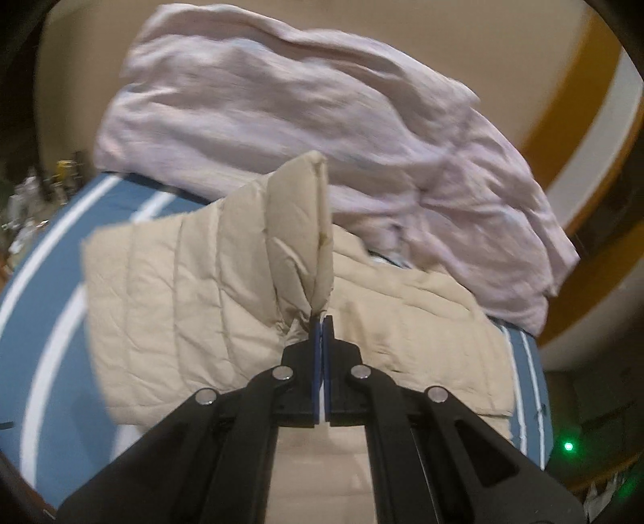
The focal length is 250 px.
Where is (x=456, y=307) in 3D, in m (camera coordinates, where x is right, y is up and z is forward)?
(0.254, -0.084, 0.409)

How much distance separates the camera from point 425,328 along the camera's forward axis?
332mm

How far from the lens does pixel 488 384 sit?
0.986ft

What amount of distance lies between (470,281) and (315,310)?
434 mm

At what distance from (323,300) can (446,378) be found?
0.282 metres

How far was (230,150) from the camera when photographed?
32.9 cm

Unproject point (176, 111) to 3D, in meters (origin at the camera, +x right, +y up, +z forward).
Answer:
(-0.227, 0.237, 0.286)

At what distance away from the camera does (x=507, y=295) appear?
0.433 m

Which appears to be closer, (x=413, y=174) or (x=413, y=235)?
(x=413, y=174)

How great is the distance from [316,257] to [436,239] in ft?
1.202

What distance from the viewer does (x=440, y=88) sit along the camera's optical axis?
0.290 m

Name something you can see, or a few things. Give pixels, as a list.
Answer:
- jacket [181,282]

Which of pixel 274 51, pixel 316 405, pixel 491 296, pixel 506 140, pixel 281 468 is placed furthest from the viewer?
pixel 491 296

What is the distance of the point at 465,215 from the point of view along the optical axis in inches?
15.36

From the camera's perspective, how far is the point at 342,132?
1.055ft

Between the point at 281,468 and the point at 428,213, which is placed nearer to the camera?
the point at 281,468

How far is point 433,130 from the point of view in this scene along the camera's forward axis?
1.099ft
